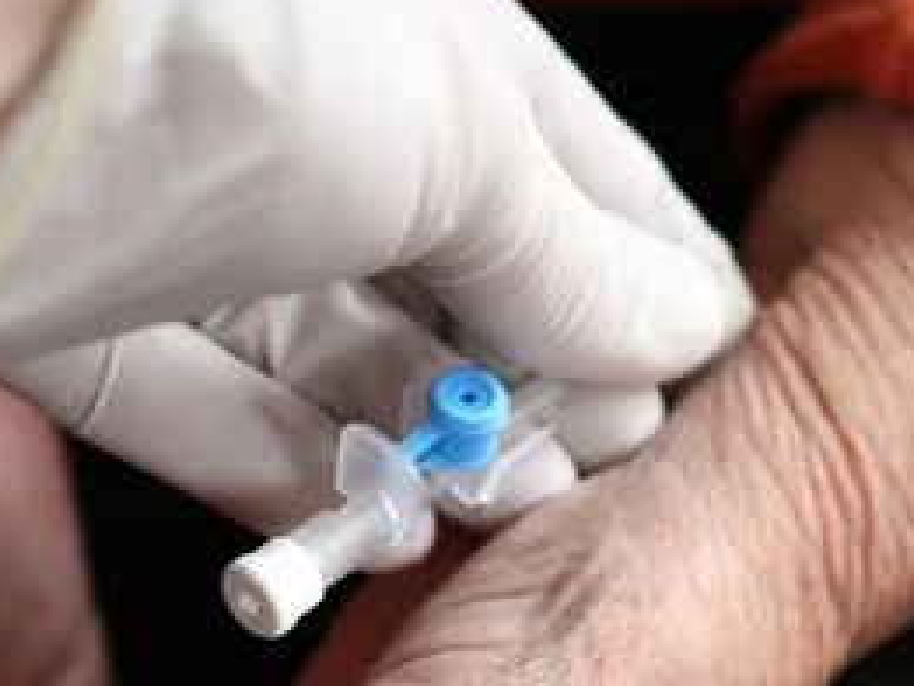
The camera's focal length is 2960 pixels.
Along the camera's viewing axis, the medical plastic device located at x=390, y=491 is 35.7 cm out.
